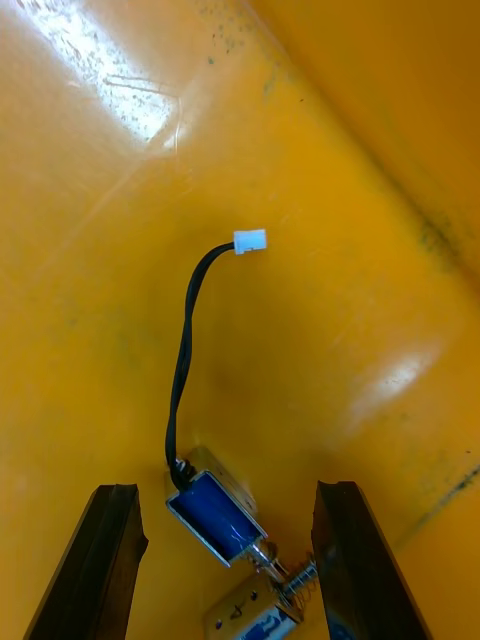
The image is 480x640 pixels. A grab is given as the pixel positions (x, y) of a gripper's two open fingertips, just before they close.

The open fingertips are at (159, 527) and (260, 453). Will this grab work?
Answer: Yes

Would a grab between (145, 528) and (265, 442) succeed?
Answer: Yes

